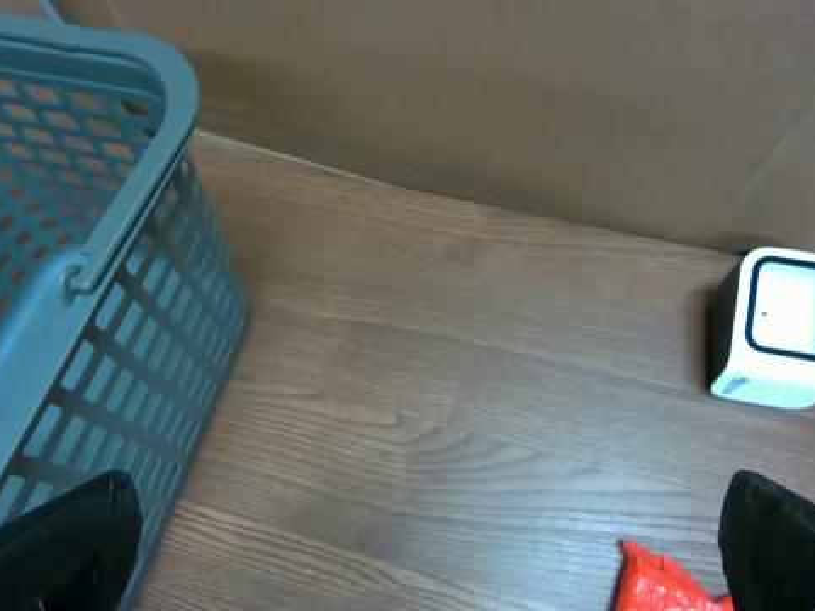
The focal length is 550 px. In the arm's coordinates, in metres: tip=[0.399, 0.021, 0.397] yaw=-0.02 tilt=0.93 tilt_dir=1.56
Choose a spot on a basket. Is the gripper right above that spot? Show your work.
Basket: at (63, 299)
Where the gripper would land: (421, 572)
Offset right in the image ~ -0.176 m
Offset up in the image ~ 0.111 m
Image right, in the arm's axes = (cos(yaw), sin(yaw)) = (cos(-0.02), sin(-0.02)) = (1.000, -0.020)
Image up, in the arm's axes = (-sin(yaw), cos(yaw)) = (0.020, 1.000)
Move = offset right * image right + offset up * image up = -0.176 * (1.000, -0.020) + 0.111 * (0.020, 1.000) = (-0.174, 0.115) m
New position = tip + move = (0.399, 0.021) + (-0.174, 0.115) = (0.225, 0.136) m
Distance to move = sqrt((-0.174)**2 + 0.115**2) = 0.209 m
Lined up (within 0.02 m)? 0.209 >= 0.02, so no
